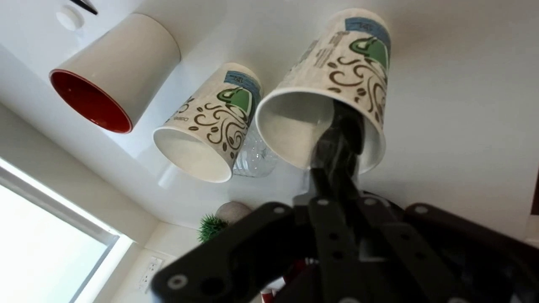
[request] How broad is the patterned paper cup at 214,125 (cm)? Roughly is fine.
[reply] 7
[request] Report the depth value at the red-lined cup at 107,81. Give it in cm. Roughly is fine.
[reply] 28
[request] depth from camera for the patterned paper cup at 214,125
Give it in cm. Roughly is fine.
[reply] 28
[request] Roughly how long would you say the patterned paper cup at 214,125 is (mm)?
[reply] 126
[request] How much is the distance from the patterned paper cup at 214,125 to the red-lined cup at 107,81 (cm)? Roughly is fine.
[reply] 10
